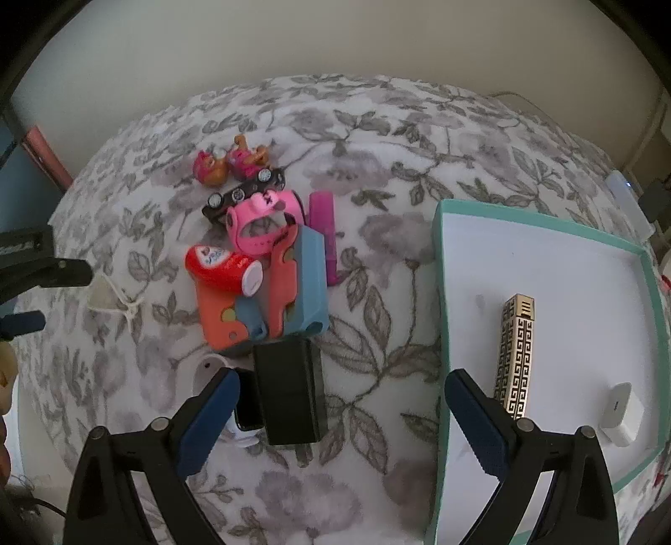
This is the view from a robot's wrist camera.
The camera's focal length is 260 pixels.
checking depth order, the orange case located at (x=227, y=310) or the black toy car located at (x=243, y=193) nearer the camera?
the orange case

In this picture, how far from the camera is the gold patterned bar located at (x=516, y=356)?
4.7 in

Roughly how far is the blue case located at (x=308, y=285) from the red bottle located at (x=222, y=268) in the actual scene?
2.0 in

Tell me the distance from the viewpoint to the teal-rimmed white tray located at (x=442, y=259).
5.6 in

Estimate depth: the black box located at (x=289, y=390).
4.4 in

